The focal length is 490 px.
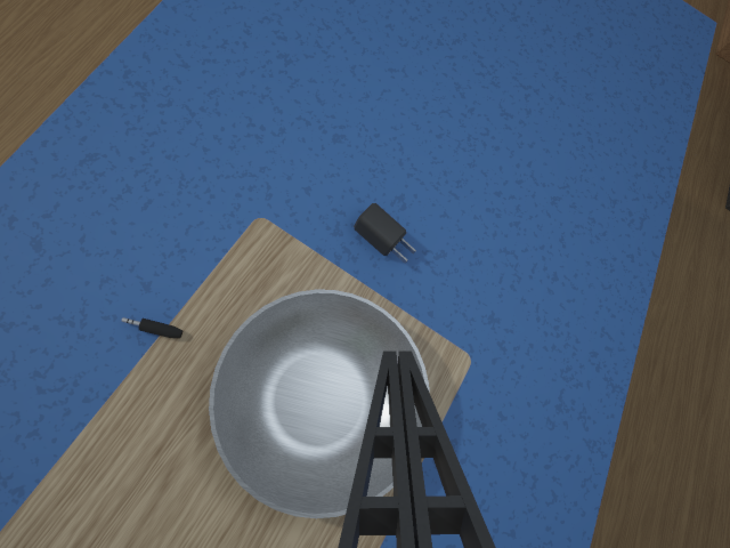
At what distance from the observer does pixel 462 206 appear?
1.586 feet

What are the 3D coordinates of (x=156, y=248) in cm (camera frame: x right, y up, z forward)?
(-16.9, 2.1, 40.2)

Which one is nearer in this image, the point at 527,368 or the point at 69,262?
the point at 69,262

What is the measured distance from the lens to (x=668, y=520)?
1.197m

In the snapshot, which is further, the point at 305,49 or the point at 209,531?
the point at 305,49

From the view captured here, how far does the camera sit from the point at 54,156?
406mm

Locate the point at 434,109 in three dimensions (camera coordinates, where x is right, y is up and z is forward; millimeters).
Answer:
(74, 175, 511)

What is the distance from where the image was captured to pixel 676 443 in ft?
4.157

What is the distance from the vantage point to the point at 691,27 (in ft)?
2.161

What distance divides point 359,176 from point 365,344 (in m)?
0.164

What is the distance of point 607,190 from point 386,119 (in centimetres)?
26.1

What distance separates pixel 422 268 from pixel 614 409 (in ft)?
0.745

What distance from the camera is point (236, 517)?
35.7cm

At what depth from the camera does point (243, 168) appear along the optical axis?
0.441 m

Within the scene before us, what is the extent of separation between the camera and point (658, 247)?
52.7cm

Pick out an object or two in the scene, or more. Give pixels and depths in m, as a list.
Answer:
- charger (382, 231): 0.423 m
- plug (155, 328): 0.374 m
- bowl (305, 400): 0.389 m

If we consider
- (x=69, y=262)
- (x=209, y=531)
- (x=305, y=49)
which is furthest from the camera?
(x=305, y=49)

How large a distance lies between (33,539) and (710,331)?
5.391 ft
